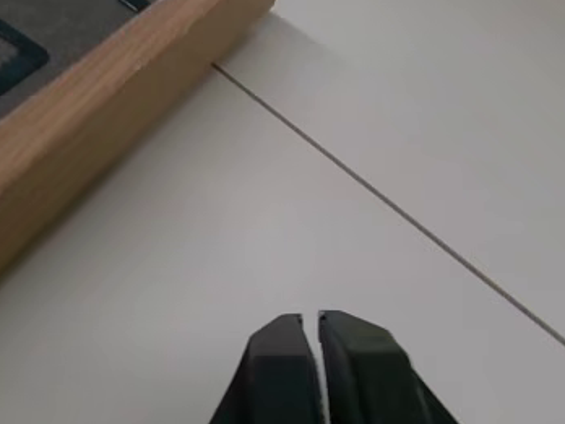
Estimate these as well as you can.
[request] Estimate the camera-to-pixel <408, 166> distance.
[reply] It's roughly 17.8 cm from the lens.
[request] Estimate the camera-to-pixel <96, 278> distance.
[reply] It's roughly 13.1 cm from the lens.
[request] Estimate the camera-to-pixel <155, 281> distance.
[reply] It's roughly 13.4 cm from the lens.
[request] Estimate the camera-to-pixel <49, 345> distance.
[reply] It's roughly 11.9 cm from the lens.
